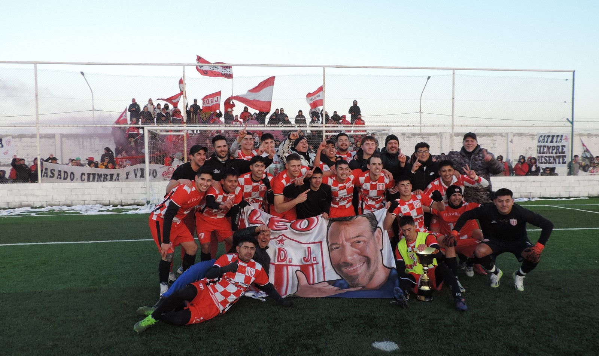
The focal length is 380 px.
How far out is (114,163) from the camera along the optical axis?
39.8ft

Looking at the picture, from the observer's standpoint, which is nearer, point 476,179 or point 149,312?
point 149,312

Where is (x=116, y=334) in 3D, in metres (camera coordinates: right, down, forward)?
(-1.61, 1.38, 3.36)

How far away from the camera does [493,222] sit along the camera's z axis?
15.3 ft

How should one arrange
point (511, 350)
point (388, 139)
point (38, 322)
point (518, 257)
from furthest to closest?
point (388, 139), point (518, 257), point (38, 322), point (511, 350)

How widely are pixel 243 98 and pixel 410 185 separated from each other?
25.1ft

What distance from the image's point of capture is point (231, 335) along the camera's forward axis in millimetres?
3350

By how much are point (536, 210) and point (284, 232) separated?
348 inches

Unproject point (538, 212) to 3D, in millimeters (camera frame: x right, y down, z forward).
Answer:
(6276, 908, 10031)

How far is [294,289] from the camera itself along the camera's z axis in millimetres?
4301

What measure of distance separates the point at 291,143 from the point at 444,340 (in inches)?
241

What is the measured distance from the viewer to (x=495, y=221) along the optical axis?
183 inches

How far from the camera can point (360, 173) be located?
207 inches

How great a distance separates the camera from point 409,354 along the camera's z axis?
299cm

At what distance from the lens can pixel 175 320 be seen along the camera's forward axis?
3461 millimetres

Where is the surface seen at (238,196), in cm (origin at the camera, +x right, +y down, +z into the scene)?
(-79, 24, 493)

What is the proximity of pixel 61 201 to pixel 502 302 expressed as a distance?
12259 millimetres

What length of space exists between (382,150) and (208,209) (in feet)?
9.55

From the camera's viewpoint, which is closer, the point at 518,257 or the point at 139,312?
the point at 139,312

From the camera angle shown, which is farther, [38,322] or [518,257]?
[518,257]

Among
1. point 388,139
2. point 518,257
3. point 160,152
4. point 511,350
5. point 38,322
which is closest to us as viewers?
point 511,350

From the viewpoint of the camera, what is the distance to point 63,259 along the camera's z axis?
5887 millimetres

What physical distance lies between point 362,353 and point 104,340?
85.7 inches
